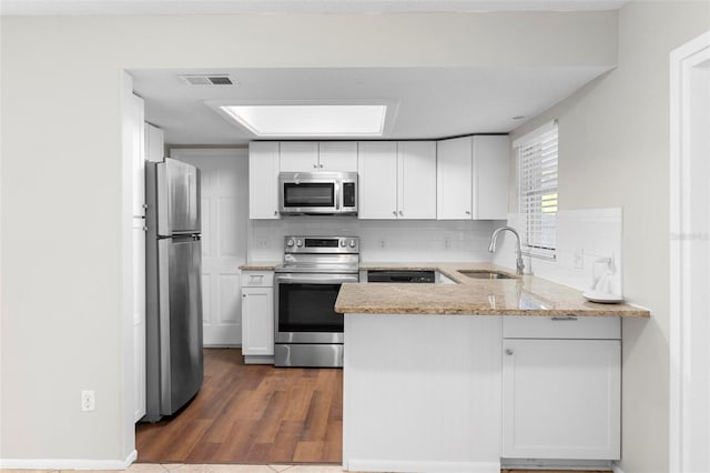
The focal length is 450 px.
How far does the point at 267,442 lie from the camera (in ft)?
8.83

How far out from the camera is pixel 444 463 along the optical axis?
7.47ft

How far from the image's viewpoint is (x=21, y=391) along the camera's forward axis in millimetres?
2402

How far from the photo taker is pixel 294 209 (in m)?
4.34

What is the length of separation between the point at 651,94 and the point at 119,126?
2.62 m

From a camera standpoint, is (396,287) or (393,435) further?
(396,287)

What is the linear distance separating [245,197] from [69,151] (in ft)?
8.18

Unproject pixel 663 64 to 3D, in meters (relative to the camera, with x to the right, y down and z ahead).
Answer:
(1.34, -0.74, 1.96)

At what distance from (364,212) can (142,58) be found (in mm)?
2526

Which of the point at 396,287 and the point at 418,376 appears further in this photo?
the point at 396,287

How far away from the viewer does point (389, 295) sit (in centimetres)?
237

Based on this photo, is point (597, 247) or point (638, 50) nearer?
point (638, 50)

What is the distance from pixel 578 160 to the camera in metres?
2.77

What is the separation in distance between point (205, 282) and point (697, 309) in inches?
169

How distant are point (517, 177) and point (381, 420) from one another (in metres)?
2.55

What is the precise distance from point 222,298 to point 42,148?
9.01 ft

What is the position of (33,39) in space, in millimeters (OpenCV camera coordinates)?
(-1699, -1042, 2387)

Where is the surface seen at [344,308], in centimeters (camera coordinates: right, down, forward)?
(-5, 33, 207)

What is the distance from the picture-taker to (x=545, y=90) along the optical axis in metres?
2.76

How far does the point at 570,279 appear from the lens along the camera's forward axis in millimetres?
2859

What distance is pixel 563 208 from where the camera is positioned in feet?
9.92
